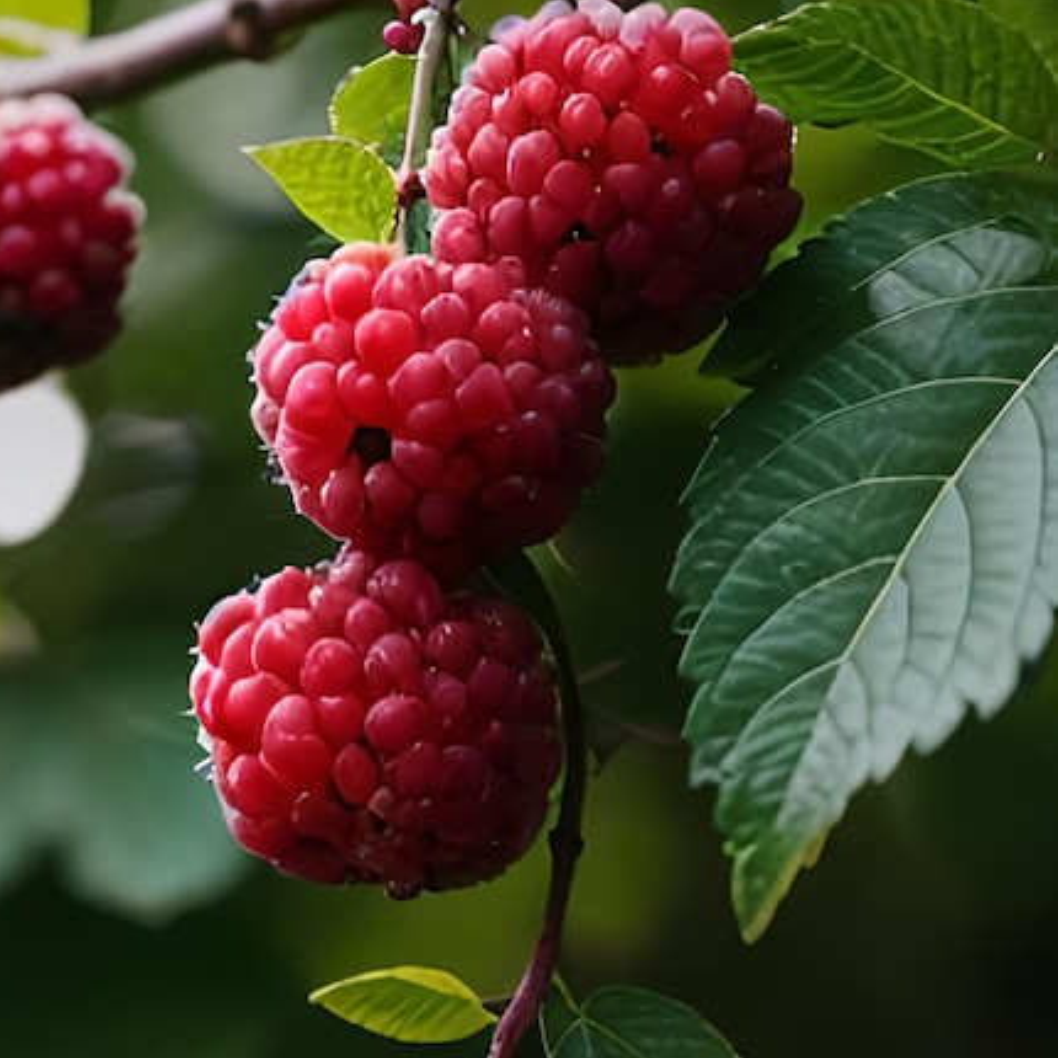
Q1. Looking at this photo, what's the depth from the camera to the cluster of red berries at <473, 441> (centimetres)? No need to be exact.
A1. Estimated at 17 centimetres.

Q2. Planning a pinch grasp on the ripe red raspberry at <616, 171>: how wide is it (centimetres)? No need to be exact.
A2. Close to 2 centimetres.

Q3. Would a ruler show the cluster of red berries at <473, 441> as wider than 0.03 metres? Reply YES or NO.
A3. NO

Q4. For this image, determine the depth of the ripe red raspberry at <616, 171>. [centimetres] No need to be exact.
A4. Its depth is about 17 centimetres.

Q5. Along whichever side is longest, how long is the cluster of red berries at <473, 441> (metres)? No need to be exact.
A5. Looks like 0.05 metres.

